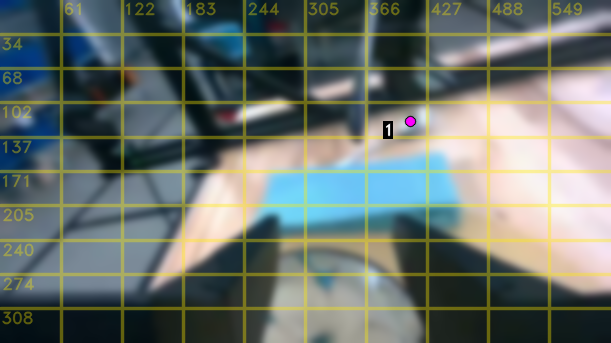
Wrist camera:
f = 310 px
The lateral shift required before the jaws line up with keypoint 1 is 5.7 in to the right.
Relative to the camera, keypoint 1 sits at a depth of 18.3 in.
